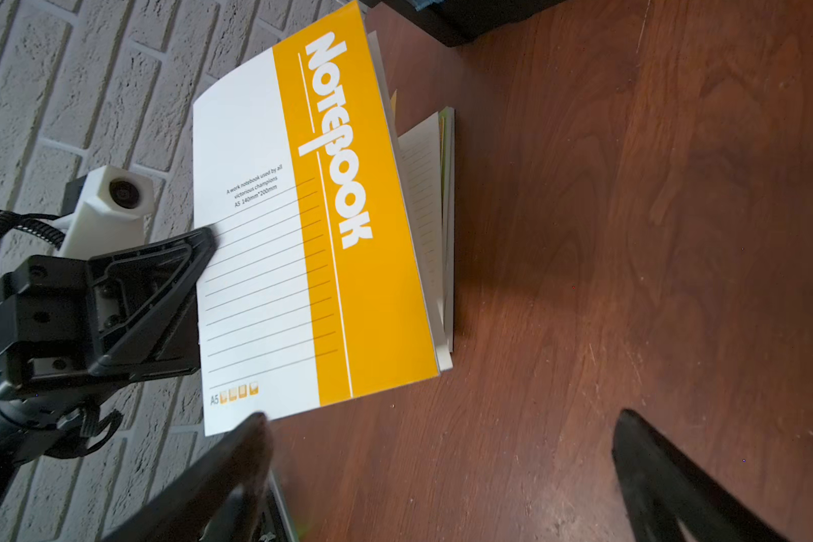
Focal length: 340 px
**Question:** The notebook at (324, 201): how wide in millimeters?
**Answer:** 182 mm.

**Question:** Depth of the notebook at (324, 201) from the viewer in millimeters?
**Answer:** 190 mm.

